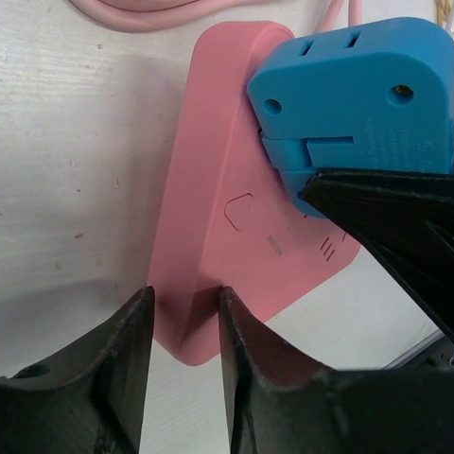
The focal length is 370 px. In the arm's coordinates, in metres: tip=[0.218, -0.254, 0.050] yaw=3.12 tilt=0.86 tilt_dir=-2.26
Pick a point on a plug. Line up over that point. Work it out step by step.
Plug: pixel (353, 90)
Spot straight below the gripper: (187, 290)
Gap right in the picture ~ 0.012 m
Gap up in the picture ~ 0.071 m
Picture right, in the arm's axes = (cos(yaw), sin(yaw)) = (cos(3.12), sin(3.12)) = (-1.000, 0.022)
Picture up, in the arm's axes = (-sin(yaw), cos(yaw)) = (-0.022, -1.000)
Move = gap right * picture right + gap up * picture up = 0.012 * (-1.000, 0.022) + 0.071 * (-0.022, -1.000) = (-0.014, -0.071) m
Goal = tip + move = (0.218, -0.254) + (-0.014, -0.071) = (0.204, -0.325) m
Length of the move = sqrt((-0.014)**2 + (-0.071)**2) = 0.072 m
Lined up to begin with (within 0.02 m)? 0.072 >= 0.02, so no
